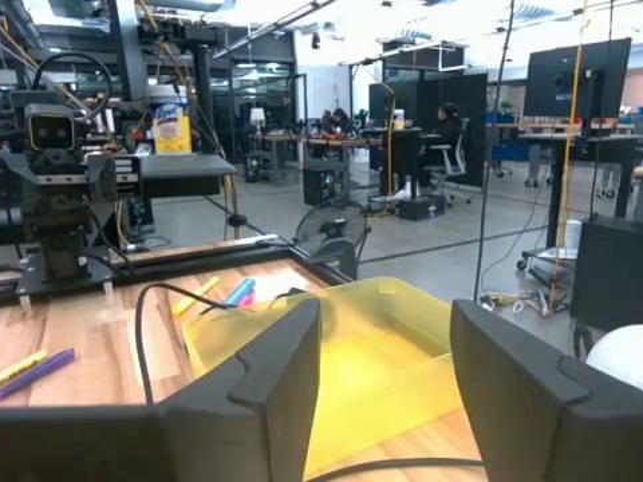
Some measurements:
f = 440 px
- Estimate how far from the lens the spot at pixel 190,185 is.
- 103 centimetres.
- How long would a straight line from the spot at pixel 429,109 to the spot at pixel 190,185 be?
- 473 centimetres.
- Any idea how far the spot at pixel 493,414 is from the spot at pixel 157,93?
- 146 centimetres.
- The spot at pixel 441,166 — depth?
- 508 centimetres.
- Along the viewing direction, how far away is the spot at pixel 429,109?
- 521 centimetres.
